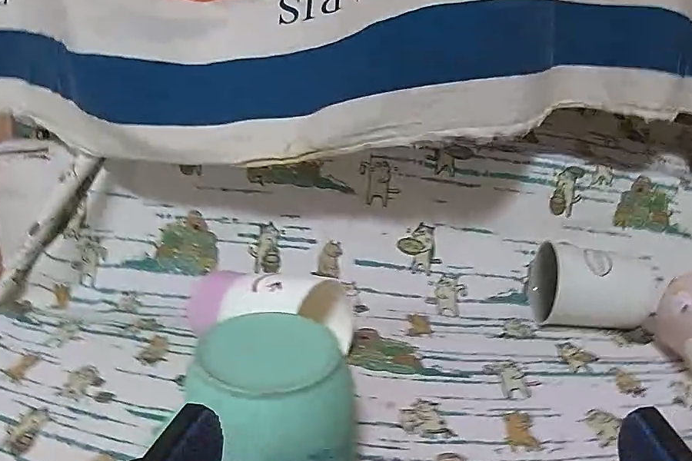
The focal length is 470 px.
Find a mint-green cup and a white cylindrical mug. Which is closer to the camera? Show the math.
Mint-green cup: pixel (271, 374), depth ≈ 19.4 cm
White cylindrical mug: pixel (579, 287), depth ≈ 41.3 cm
Depths: 19.4 < 41.3
Closer to the camera: mint-green cup
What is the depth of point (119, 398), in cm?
28.2
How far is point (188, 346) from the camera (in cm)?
35.7
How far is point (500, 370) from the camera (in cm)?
37.2
